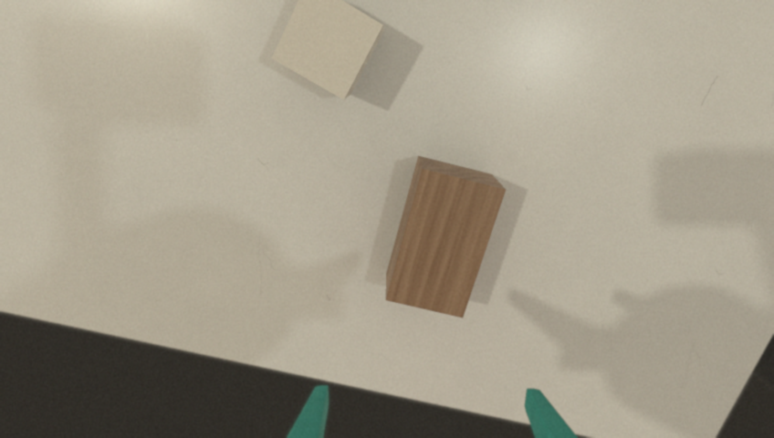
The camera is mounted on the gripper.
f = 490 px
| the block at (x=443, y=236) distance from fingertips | 3.8 inches |
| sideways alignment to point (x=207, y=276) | 3.8 inches to the left |
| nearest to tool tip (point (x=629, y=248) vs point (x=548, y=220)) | point (x=548, y=220) |
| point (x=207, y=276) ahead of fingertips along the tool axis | 4.9 inches |
